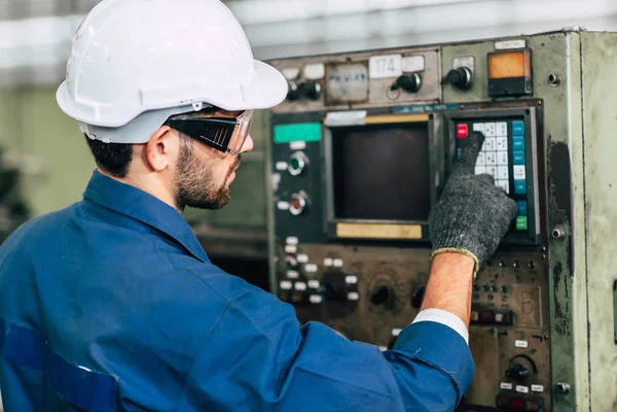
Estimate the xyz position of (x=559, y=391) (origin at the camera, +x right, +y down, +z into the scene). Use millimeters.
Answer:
(526, 388, 1552)

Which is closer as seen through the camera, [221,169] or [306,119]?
[221,169]

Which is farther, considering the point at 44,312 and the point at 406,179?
the point at 406,179

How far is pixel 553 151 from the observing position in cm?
151

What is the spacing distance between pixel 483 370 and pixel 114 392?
0.88m

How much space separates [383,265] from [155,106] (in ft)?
2.56

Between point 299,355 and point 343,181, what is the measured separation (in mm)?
773

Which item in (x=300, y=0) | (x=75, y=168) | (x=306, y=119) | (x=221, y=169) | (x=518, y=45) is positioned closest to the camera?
(x=221, y=169)

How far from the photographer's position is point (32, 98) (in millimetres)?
4891

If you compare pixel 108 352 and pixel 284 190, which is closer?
pixel 108 352

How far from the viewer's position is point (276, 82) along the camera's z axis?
138cm

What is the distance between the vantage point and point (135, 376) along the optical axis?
110 centimetres

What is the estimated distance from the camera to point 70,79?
1.29 meters

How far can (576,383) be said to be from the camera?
5.02 ft

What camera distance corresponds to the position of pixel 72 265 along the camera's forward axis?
3.84 feet

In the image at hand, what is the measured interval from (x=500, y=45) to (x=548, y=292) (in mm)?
529

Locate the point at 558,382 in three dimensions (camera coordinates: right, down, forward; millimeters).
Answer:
(523, 368, 1549)

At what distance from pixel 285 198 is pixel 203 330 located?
0.86 m

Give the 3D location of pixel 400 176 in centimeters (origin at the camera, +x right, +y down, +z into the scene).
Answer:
(22, -7, 174)

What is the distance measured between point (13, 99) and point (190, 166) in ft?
13.8

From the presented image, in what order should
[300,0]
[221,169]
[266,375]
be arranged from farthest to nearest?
[300,0]
[221,169]
[266,375]

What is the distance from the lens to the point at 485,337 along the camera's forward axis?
1.64m

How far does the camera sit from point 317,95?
1.82 meters
